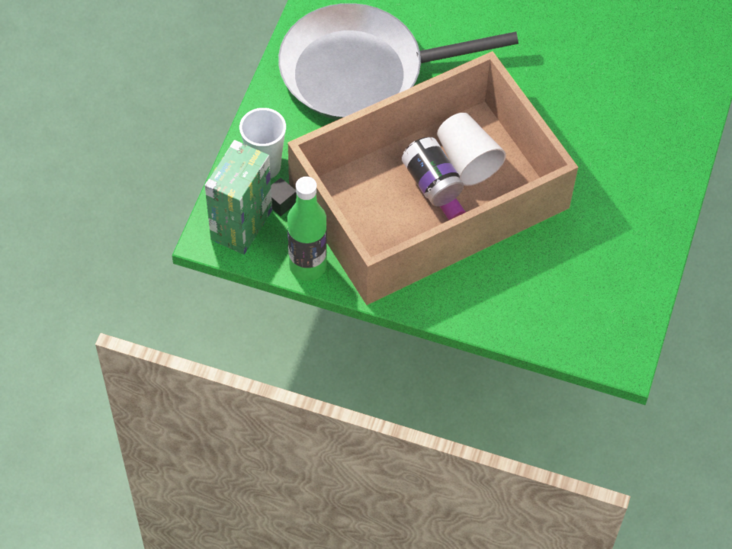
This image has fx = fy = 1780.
> Report the depth value at the surface at [698, 484]. Give it in cm. Round it. Spell it out.
three hundred fifty centimetres
> From the pan @ [359, 57], how far is the surface at [698, 484] in cm? Round it. Spell it out.
one hundred twelve centimetres
> i need the depth for the cup @ [470, 149]
Give it in cm. Round it. Spell it out.
two hundred eighty-seven centimetres
> Depth of the pan @ [359, 57] from the viewer in cm? Round it. Spell it out.
three hundred six centimetres
> Estimate how far from the lens the block @ [282, 197] is. Give it in cm. Round it. Spell it out.
two hundred eighty-seven centimetres
